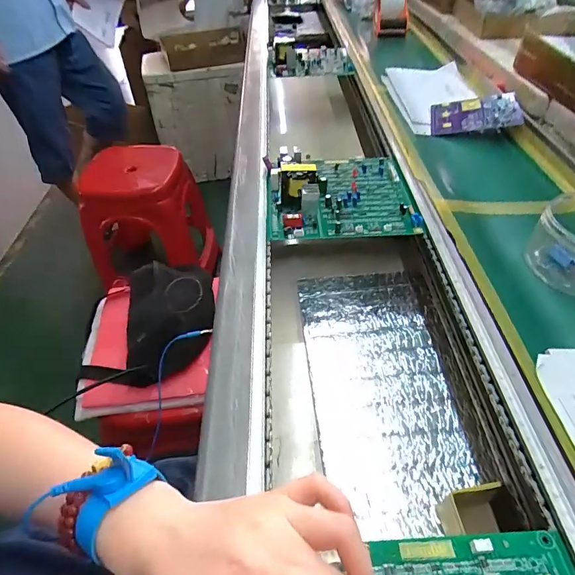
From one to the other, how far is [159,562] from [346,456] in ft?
0.743

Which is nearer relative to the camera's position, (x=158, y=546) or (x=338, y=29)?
(x=158, y=546)

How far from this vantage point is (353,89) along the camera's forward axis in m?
0.875

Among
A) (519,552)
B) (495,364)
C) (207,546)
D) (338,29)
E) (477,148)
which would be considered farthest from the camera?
(338,29)

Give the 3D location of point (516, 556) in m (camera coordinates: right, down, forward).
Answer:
(0.142, 0.168, 0.247)

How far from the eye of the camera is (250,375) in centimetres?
33.0

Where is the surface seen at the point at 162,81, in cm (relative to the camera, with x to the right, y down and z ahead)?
(-60.2, -99.5, 191.6)

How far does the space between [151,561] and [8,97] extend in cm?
159.6

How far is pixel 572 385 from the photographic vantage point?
1.001ft

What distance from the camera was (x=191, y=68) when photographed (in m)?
1.988

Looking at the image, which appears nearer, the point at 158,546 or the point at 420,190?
the point at 158,546

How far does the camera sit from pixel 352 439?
0.397 m

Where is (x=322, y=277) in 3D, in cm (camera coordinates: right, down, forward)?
(5.0, -1.3, 55.6)

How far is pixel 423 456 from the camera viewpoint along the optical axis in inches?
15.14

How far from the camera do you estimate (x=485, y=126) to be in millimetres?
598

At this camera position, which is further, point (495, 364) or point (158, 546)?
point (495, 364)

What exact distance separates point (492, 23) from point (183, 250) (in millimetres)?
1113

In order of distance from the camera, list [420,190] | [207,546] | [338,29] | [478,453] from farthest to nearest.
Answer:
[338,29] → [420,190] → [478,453] → [207,546]

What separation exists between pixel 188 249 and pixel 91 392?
89.7 centimetres

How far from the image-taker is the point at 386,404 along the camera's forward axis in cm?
42.3

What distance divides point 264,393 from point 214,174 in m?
2.016

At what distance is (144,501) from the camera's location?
0.231 metres

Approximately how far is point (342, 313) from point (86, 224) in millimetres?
1057
